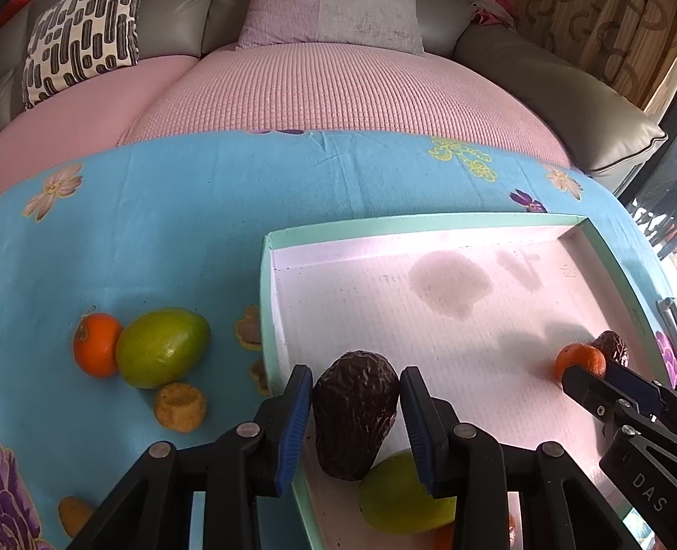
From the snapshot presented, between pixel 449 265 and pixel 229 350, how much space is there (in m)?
0.148

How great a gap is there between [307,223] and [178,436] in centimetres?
15.3

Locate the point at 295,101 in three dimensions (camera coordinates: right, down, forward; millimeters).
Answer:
(-54, -213, 321)

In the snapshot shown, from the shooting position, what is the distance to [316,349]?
0.151 m

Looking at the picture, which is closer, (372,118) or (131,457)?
(131,457)

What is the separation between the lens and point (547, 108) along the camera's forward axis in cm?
44.5

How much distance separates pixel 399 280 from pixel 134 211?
204mm

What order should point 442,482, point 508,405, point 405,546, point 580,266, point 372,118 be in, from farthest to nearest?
point 372,118
point 580,266
point 508,405
point 405,546
point 442,482

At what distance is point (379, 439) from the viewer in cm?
10.3

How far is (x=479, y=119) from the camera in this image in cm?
37.0

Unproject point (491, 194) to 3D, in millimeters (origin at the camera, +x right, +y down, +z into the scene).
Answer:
(144, -79, 252)

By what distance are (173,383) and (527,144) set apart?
0.526 metres

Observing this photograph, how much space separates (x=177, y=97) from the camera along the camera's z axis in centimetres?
32.7

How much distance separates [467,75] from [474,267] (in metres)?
0.565

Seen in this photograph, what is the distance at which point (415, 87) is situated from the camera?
379 millimetres

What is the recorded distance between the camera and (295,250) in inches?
6.56

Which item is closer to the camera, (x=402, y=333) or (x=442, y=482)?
(x=442, y=482)

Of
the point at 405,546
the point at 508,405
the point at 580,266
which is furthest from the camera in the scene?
the point at 580,266

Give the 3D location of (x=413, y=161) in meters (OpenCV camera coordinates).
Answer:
(0.069, -0.107, 0.261)

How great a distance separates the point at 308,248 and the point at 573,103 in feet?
2.079

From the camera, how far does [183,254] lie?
0.581 ft

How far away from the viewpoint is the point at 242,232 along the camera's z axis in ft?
0.629

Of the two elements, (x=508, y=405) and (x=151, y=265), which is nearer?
(x=508, y=405)
